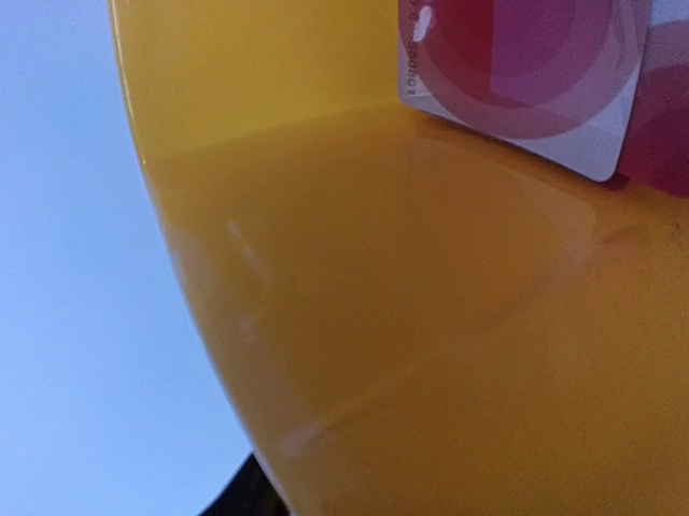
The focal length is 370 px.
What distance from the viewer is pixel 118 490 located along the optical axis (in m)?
0.281

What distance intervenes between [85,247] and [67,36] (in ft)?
0.513

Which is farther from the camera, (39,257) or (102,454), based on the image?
(102,454)

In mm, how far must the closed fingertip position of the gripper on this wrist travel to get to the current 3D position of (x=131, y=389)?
267

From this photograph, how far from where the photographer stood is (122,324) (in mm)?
254

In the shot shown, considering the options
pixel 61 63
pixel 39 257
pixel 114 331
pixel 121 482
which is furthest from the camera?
pixel 121 482

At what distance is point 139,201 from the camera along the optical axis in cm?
23.9

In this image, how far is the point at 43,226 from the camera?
0.662 ft

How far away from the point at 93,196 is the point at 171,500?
33.3cm

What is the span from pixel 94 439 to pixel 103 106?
11.37 inches

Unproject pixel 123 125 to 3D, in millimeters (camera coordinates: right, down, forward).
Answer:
(-159, -93, 217)

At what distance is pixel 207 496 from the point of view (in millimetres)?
341

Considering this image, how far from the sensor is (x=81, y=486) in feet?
0.840

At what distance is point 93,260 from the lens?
9.04 inches

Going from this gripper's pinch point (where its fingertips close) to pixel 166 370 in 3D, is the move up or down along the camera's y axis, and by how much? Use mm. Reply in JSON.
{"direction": "down", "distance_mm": 48}

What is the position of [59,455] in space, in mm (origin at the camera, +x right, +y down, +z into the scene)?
(-273, 190, 239)

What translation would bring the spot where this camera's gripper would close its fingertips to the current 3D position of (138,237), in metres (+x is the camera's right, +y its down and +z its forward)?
(-0.157, -0.067, 0.152)

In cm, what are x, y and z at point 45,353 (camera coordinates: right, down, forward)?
(-24.2, 7.8, 22.0)

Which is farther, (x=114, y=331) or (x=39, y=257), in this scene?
(x=114, y=331)

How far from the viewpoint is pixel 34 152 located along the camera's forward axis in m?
0.184

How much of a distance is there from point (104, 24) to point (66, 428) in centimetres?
33.6

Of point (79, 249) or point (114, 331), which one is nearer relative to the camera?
point (79, 249)

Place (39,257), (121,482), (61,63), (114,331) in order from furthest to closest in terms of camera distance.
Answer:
1. (121,482)
2. (114,331)
3. (39,257)
4. (61,63)

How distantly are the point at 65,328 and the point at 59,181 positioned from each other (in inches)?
4.51

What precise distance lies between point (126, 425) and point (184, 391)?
69mm

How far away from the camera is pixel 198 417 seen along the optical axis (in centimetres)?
31.4
